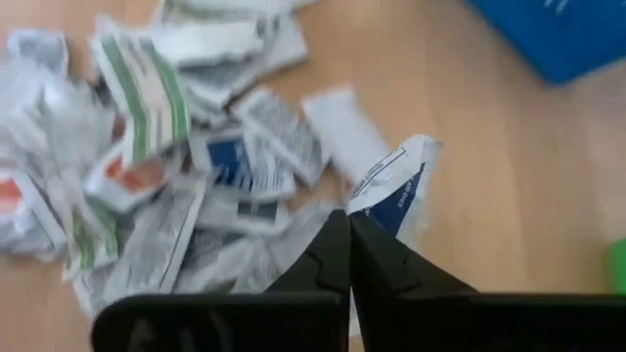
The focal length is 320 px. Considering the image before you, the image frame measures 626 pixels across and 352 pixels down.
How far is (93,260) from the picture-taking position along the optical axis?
138mm

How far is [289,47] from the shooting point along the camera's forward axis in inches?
7.50

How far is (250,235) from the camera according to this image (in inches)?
6.20

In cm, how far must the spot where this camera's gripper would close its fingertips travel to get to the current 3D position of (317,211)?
5.9

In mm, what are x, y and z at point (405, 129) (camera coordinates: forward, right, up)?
(190, 55, 28)

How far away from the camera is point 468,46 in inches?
8.37

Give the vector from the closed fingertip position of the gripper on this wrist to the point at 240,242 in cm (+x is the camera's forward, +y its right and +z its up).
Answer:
(4.5, -4.7, -1.3)

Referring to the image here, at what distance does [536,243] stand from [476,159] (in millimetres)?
59

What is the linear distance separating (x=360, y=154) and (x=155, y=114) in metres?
0.106

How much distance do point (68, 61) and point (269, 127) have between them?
115 millimetres

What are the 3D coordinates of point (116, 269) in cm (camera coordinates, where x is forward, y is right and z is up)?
(13.5, -8.5, -4.0)

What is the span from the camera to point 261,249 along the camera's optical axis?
15.7 cm

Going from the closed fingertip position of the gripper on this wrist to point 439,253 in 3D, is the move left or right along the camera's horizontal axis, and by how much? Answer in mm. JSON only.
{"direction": "right", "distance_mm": 59}

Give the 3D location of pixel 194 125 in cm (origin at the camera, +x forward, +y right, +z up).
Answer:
(15.9, -6.0, 2.6)

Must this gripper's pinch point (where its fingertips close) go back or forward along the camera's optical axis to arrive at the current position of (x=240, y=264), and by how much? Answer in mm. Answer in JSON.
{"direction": "forward", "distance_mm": 42}

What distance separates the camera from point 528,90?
210 mm

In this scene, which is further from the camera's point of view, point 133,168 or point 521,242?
point 521,242

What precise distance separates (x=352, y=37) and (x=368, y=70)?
0.083 ft

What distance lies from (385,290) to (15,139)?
0.188 meters

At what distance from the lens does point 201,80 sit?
0.548 ft

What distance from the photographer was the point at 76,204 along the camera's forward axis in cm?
13.9

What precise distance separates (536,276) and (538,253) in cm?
1.3

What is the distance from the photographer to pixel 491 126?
0.201 m

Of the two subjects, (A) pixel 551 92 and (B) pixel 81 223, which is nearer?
(B) pixel 81 223

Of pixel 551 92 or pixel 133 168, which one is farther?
pixel 551 92
